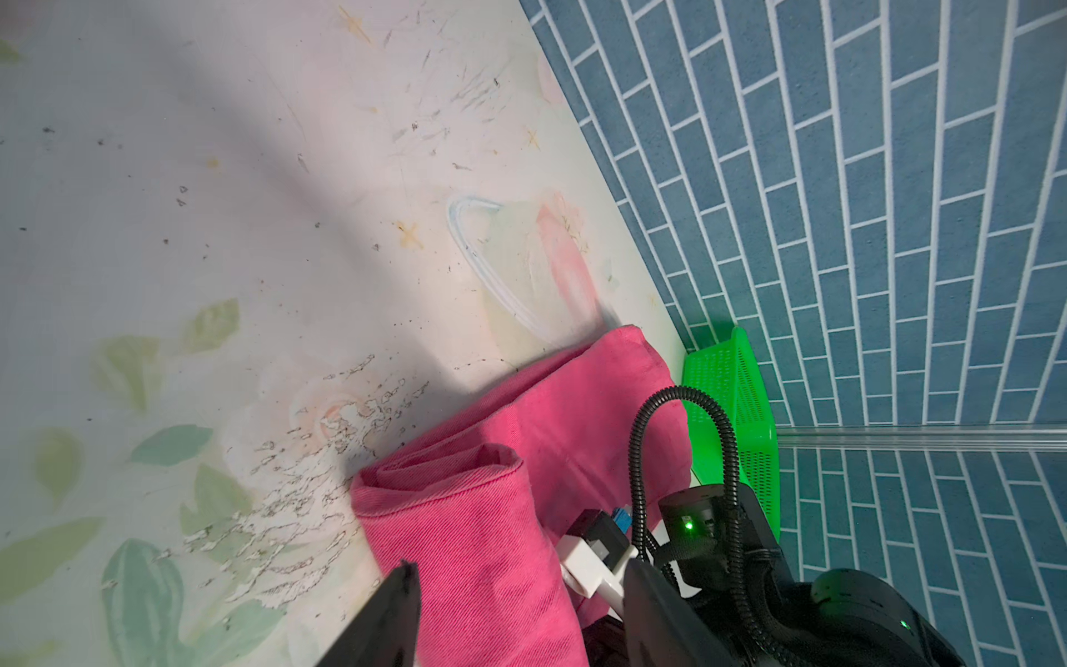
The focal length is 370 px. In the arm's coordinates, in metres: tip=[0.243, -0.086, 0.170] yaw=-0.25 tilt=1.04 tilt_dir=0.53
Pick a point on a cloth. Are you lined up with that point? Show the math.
Cloth: pixel (468, 506)
Where the gripper would land, going straight down: (286, 496)
Offset right in the image ≈ 0.063 m
Offset up in the image ≈ -0.006 m
Image right, in the arm's axes = (cos(yaw), sin(yaw)) = (cos(-0.25), sin(-0.25)) = (0.969, -0.247)
Image up, in the arm's axes = (-sin(yaw), cos(yaw)) = (0.247, 0.969)
Move = offset right × image right + offset up × image up = 0.063 × (0.969, -0.247) + (-0.006) × (0.247, 0.969) = (0.060, -0.021) m
New position = tip + move = (0.243, -0.086) + (0.060, -0.021) = (0.303, -0.107) m
Distance to move = √(0.060² + (-0.021)²) = 0.064 m
Lined up (within 0.02 m)? 0.064 ≥ 0.02, so no
